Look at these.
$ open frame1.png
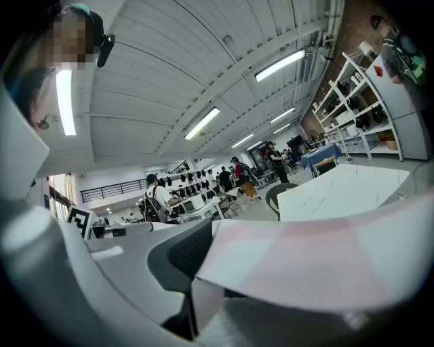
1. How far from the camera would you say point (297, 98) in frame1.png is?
The z-distance from the camera to point (297, 98) in frame1.png is 3.20 m.
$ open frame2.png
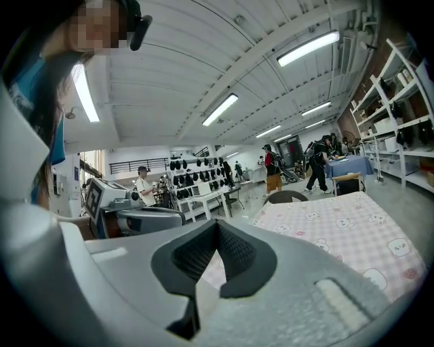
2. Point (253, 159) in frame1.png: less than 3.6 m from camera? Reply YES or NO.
NO
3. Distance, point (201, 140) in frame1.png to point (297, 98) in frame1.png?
The distance separating point (201, 140) in frame1.png and point (297, 98) in frame1.png is roughly 4.59 m.
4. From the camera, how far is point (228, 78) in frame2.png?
The camera depth at point (228, 78) in frame2.png is 1.55 m.
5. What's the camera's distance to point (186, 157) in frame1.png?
In camera coordinates, point (186, 157) in frame1.png has a depth of 4.31 m.
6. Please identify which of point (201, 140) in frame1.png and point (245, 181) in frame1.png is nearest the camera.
Of point (201, 140) in frame1.png and point (245, 181) in frame1.png, the shallower in depth is point (245, 181) in frame1.png.
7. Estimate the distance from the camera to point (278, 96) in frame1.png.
The distance between the camera and point (278, 96) in frame1.png comes out to 2.73 m.
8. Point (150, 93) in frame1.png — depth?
The image puts point (150, 93) in frame1.png at a depth of 1.37 m.
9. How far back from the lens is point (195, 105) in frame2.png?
Point (195, 105) in frame2.png has a depth from the camera of 2.35 m.
